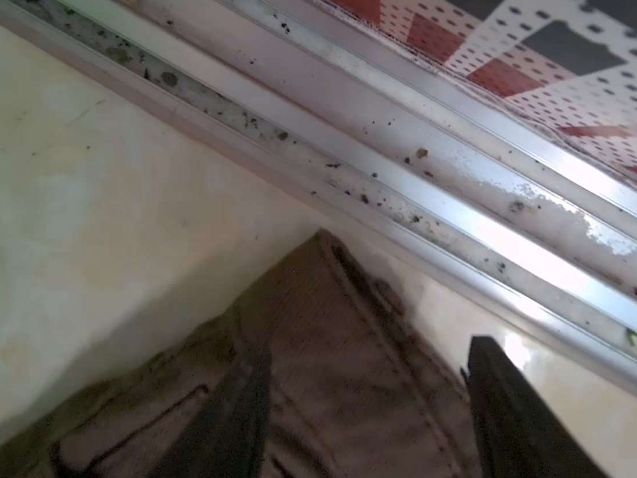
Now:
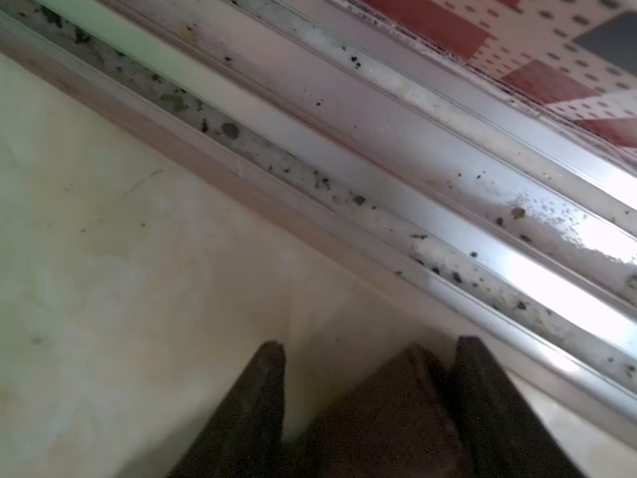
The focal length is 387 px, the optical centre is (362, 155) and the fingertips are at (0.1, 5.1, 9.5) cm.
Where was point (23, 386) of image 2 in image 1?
out of view
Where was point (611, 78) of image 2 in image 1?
[461, 20]
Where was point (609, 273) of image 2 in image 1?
[495, 200]
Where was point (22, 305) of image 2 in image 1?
out of view
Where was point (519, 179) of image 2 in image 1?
[424, 126]
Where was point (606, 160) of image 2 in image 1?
[494, 110]
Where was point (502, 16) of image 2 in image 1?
out of view
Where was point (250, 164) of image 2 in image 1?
[187, 105]
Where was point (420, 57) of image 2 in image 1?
[342, 23]
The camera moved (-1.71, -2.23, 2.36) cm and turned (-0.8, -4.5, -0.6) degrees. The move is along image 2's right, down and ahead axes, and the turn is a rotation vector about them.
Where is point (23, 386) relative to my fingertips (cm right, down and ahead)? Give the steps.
Same point in image 1: out of view, so can't triangulate
Depth by eye ~ 11.0 cm
Right of the camera ~ -9.7 cm
Down from the camera ~ 6.1 cm
Offset = (right, down, depth) - fingertips = (-9.7, 6.1, 11.0) - (0.1, 5.1, 9.5) = (-9.8, 1.0, 1.5) cm
Would closing now pinch that exact spot? no
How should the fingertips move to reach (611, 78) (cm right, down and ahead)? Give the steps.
Same point in image 1: (461, 20)
Lens distortion: small
Without the rotation = (461, 20) rotated by (0.8, 4.5, 0.6) degrees = (496, 12)
Shift in x = 496 - 611 = -115 px
Pixels from centre = 496 - 362 = 134 px
Depth = (focal length * move right - pixels from centre * move ahead) / shift = (387 * (-1.71) - 134 * 2.36) / (-115) = (-661.77 - 316.24) / (-115) = -978.01 / (-115) = 8.5 cm
Right of the camera = (x - centre x) * depth / focal length = (611 - 362) * 8.5 / 387 = 5.5 cm
Down from the camera = (y - centre y) * depth / focal length = (78 - 155) * 8.5 / 387 = -1.7 cm
Offset = (right, down, depth) - fingertips = (5.5, -1.7, 8.5) - (0.1, 5.1, 9.5) = (5.4, -6.8, -1.0) cm
Would closing now pinch that exact spot? no
